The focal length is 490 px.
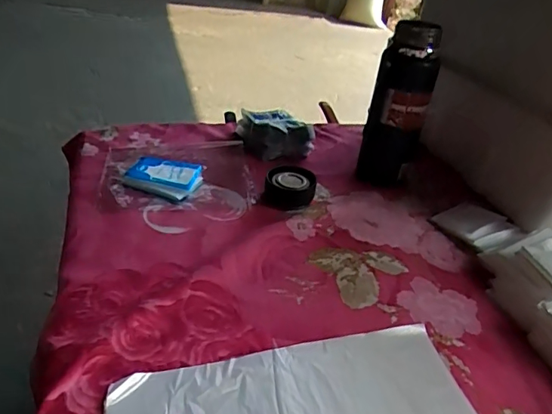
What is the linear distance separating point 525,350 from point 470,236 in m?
0.153

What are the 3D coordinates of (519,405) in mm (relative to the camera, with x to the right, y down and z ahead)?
(216, 176, 439)

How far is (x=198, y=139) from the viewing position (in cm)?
73.9

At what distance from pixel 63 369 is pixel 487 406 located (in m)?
0.370

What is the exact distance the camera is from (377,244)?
59.6cm

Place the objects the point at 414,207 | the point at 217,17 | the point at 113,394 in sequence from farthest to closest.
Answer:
1. the point at 217,17
2. the point at 414,207
3. the point at 113,394

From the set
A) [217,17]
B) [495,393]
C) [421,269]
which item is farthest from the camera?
[217,17]

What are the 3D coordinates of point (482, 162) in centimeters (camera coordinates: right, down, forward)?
(29.2, -6.3, 69.8)

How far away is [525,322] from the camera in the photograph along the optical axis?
0.511 meters

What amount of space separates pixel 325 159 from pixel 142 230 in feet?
0.995

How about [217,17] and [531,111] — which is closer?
[531,111]

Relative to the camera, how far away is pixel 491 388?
44.9 cm

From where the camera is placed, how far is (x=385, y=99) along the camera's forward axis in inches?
24.81

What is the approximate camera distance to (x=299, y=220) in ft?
2.003

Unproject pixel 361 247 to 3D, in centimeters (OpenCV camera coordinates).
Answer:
(10.1, 4.8, 58.8)

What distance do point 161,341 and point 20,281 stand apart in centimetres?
110.6

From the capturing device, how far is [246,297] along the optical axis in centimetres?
50.3

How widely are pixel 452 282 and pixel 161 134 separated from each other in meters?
0.456

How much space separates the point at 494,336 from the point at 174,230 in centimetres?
36.6

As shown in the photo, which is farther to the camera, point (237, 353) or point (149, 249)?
point (149, 249)

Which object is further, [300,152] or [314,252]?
[300,152]

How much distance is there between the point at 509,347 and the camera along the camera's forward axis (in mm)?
492

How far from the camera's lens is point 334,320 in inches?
19.24
